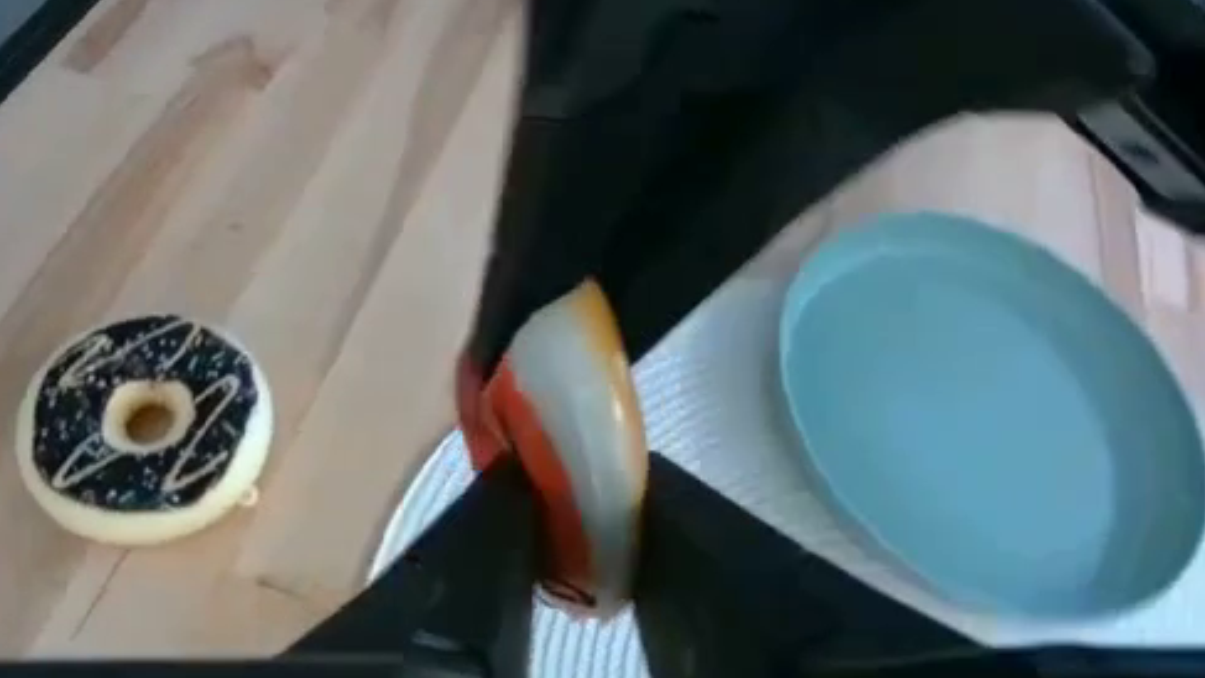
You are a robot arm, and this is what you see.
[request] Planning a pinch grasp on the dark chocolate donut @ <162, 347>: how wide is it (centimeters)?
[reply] 7.0
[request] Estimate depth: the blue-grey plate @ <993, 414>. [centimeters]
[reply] 34.9
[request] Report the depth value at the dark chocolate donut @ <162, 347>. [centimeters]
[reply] 27.9
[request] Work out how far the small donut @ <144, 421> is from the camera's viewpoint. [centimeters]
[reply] 26.9
